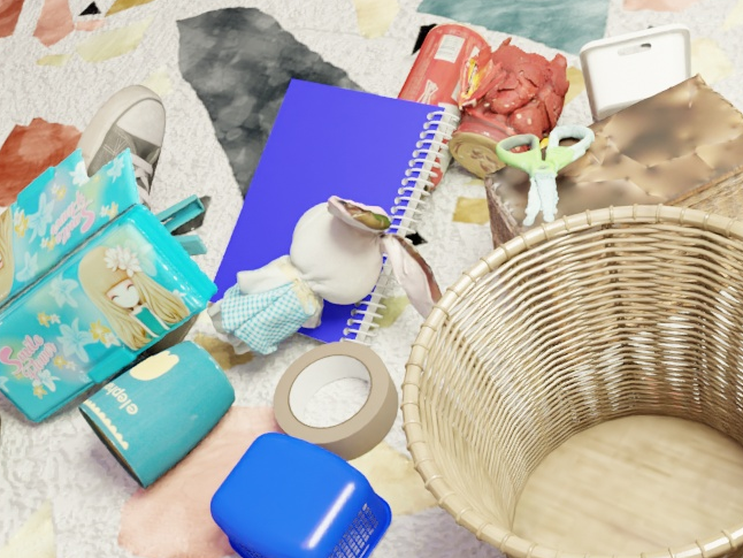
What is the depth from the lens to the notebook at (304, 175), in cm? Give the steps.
Opposite edges: (394, 98), (303, 335)
Physical span parallel to the image plane ~ 21.5 cm
Span in pixels = sqrt((394 - 303)**2 + (335 - 98)**2) = 254 px
Focal length ~ 1060 px
Distance = focal length * physical span / span in pixels = 1060 * 21.5 / 254 = 89.7 cm
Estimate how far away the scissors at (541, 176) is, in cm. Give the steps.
Opposite edges: (551, 131), (551, 222)
Physical span parallel to the image plane ~ 6.0 cm
Span in pixels = 222 - 131 = 91 px
Distance = focal length * physical span / span in pixels = 1060 * 6.0 / 91 = 69.9 cm
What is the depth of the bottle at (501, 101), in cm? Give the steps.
Opposite edges: (525, 51), (482, 179)
Physical span parallel to the image plane ~ 11.4 cm
Span in pixels = sqrt((525 - 482)**2 + (179 - 51)**2) = 135 px
Distance = focal length * physical span / span in pixels = 1060 * 11.4 / 135 = 89.5 cm
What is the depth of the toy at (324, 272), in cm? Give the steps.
Opposite edges: (208, 314), (425, 260)
Physical span parallel to the image plane ~ 17.5 cm
Span in pixels = sqrt((425 - 208)**2 + (314 - 260)**2) = 224 px
Distance = focal length * physical span / span in pixels = 1060 * 17.5 / 224 = 82.8 cm
